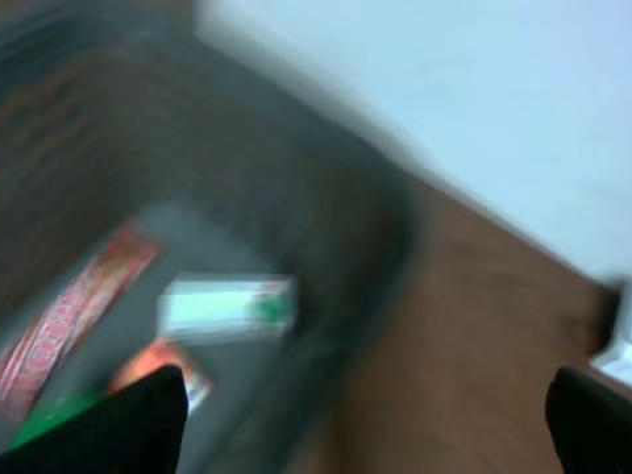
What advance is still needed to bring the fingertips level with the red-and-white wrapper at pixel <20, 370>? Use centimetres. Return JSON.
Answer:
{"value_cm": 21.6}
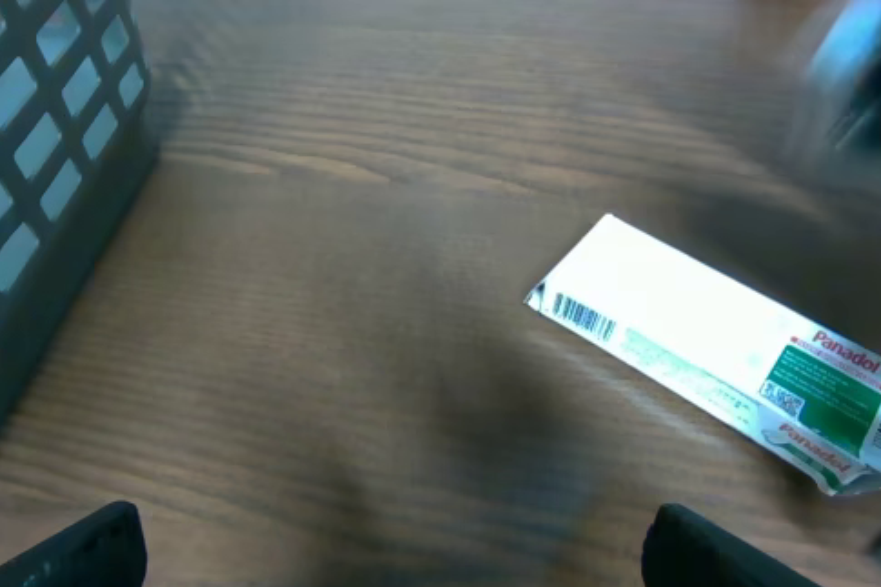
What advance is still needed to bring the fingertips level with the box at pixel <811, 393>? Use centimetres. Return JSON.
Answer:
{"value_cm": 10.2}
